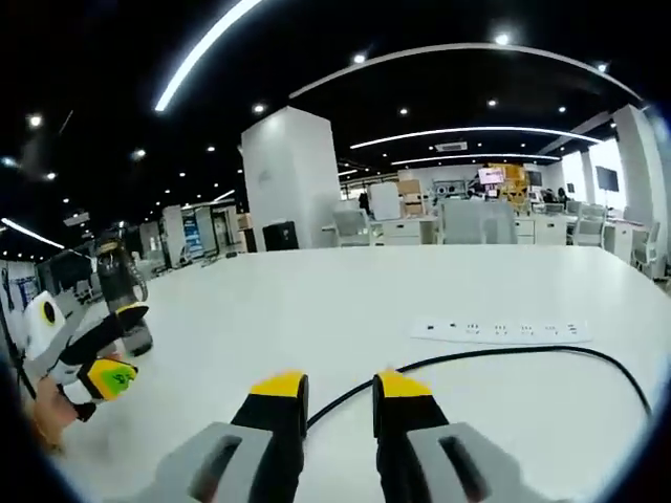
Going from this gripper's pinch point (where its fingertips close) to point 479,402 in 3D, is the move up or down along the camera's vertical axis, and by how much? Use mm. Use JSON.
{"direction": "down", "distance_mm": 74}

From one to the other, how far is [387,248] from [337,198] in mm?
2485

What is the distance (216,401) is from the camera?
196 millimetres

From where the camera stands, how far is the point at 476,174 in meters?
4.41

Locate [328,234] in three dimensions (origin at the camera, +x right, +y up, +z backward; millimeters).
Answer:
(-127, 419, -2893)

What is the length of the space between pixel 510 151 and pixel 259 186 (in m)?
5.93

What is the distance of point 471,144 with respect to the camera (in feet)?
13.66

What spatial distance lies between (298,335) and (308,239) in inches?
94.04

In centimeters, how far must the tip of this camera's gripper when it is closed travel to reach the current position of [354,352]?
15.6

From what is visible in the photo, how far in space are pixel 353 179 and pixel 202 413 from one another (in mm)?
5477

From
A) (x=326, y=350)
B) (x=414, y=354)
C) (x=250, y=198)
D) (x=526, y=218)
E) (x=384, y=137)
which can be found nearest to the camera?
(x=414, y=354)

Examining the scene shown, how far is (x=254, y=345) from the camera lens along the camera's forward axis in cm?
31.9

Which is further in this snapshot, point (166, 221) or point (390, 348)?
point (166, 221)

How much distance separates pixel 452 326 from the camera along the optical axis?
28.0 centimetres

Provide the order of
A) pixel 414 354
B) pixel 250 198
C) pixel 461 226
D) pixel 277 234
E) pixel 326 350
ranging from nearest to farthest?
pixel 414 354 → pixel 326 350 → pixel 461 226 → pixel 277 234 → pixel 250 198

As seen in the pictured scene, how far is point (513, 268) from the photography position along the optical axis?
1.410 feet

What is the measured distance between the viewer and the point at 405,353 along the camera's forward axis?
25.1 centimetres

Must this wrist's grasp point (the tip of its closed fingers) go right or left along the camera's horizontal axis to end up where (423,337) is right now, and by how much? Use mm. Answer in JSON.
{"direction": "right", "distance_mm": 103}

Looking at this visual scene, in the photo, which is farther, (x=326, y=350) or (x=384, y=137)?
(x=384, y=137)

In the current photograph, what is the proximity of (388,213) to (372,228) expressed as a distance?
249 mm

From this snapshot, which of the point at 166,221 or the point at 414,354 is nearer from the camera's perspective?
the point at 414,354

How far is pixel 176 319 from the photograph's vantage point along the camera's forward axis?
1.474ft

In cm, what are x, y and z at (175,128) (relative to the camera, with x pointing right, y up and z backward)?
(-249.6, 211.7, -220.1)

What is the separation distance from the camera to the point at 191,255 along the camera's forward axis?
4602mm

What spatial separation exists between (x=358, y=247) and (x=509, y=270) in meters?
0.63

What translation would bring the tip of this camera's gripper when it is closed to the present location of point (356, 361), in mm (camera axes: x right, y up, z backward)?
(12, -62, -128)

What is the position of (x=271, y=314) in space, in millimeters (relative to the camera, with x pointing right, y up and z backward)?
(-135, -98, -423)
